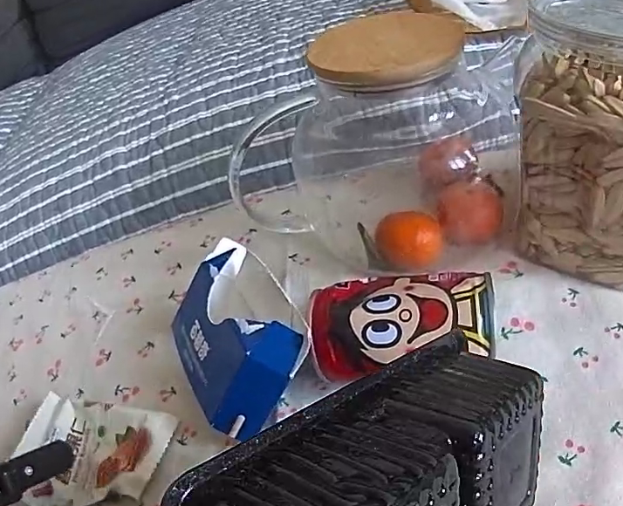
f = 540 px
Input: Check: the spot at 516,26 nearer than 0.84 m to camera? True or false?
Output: True.
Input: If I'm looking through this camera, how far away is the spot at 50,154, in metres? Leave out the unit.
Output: 0.496
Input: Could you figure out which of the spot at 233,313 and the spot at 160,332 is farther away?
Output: spot at 160,332
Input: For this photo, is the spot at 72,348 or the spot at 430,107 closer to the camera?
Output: spot at 430,107
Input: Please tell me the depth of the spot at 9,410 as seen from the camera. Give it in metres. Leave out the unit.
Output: 0.340
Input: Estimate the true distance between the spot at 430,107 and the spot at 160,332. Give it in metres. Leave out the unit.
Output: 0.218
